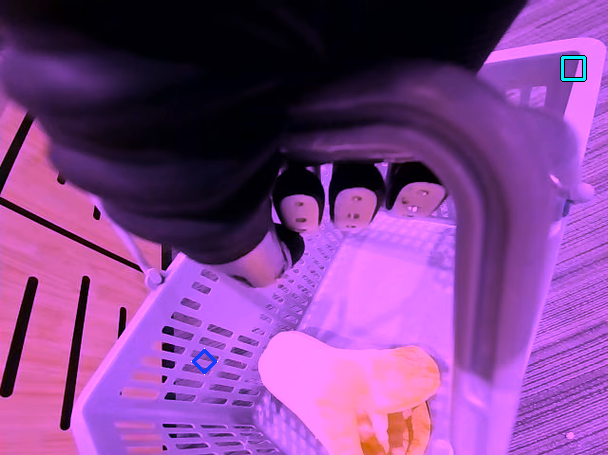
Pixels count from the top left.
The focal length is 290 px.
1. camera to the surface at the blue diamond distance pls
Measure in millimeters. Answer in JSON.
{"estimate_mm": 273}
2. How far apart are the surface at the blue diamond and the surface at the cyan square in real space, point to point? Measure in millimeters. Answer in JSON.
{"estimate_mm": 349}
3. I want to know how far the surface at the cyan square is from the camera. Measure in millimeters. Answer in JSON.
{"estimate_mm": 165}
